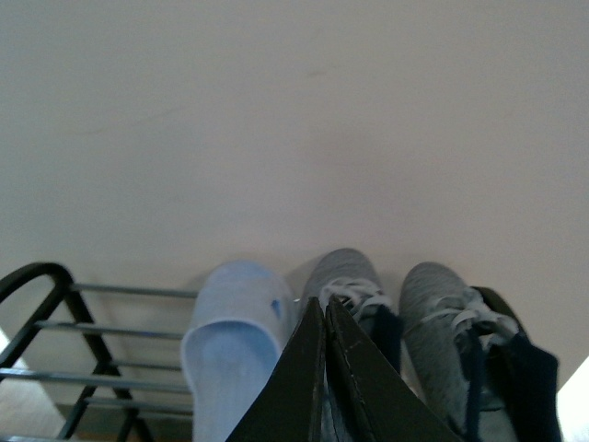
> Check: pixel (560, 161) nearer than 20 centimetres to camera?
No
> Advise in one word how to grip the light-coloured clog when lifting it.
Gently
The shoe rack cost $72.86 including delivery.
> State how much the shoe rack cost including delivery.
The shoe rack cost $72.86 including delivery.
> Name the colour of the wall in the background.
Off-white
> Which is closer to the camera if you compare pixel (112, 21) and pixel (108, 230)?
Pixel (112, 21)
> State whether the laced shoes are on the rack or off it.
On the rack
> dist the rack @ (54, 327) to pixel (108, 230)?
~11.3 centimetres
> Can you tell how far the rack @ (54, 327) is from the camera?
~37.7 centimetres
